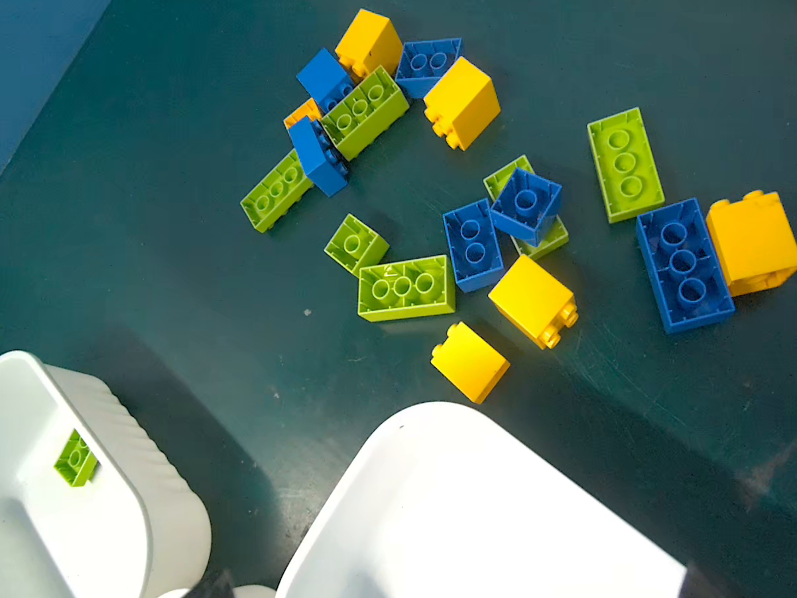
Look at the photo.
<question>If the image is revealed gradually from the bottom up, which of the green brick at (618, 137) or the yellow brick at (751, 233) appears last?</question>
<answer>the green brick</answer>
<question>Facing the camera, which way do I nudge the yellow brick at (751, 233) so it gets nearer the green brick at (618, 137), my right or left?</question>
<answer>right</answer>
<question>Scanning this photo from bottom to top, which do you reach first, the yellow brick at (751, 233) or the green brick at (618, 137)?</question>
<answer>the yellow brick</answer>
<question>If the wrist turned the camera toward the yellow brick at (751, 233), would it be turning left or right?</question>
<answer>right</answer>
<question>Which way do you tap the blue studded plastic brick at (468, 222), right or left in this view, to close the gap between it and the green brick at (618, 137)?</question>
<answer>right</answer>
